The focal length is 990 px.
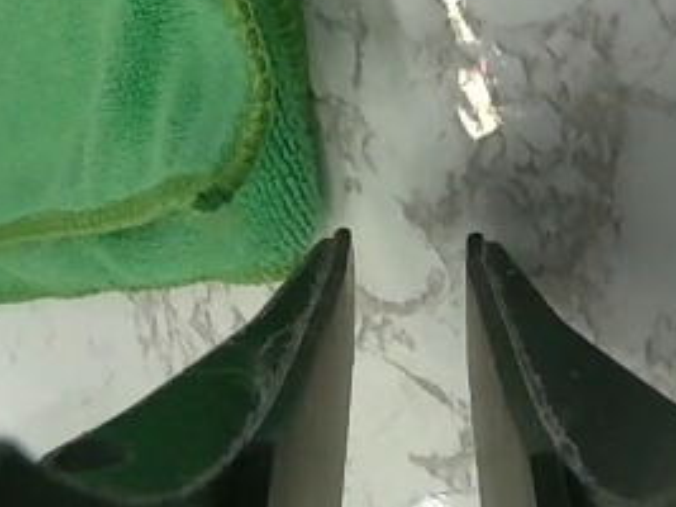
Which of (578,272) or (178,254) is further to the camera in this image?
(178,254)

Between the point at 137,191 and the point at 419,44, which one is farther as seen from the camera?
the point at 137,191

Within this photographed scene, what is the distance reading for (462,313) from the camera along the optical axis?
0.162m

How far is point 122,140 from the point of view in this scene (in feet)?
0.584

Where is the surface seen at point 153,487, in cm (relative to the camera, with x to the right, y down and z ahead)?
(-1.2, 1.5, 6.7)

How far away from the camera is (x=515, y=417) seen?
9.6 centimetres

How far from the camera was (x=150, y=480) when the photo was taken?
70mm

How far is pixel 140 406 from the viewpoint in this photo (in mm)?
92

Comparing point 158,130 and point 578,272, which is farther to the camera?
point 158,130

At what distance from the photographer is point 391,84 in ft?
0.489

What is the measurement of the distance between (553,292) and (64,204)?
0.108 m

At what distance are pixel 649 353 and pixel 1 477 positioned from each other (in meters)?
0.114

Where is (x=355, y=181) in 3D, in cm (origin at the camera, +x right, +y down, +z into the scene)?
(0.3, -1.2, 16.5)

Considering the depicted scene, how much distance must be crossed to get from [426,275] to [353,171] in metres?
0.021

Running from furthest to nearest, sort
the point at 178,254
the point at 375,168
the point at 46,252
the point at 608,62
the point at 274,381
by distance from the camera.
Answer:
the point at 46,252
the point at 178,254
the point at 375,168
the point at 608,62
the point at 274,381

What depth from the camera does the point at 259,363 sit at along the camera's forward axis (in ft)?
0.327

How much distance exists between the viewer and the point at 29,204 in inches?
8.82

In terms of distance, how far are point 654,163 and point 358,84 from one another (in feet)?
0.164

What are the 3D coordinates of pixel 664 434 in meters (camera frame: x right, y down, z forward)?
(0.026, 0.014, 0.079)

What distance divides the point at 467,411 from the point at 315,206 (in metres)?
0.043

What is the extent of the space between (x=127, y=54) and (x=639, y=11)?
0.294ft

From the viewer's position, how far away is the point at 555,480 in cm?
7.2

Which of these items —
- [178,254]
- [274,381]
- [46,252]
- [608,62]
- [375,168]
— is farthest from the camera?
[46,252]
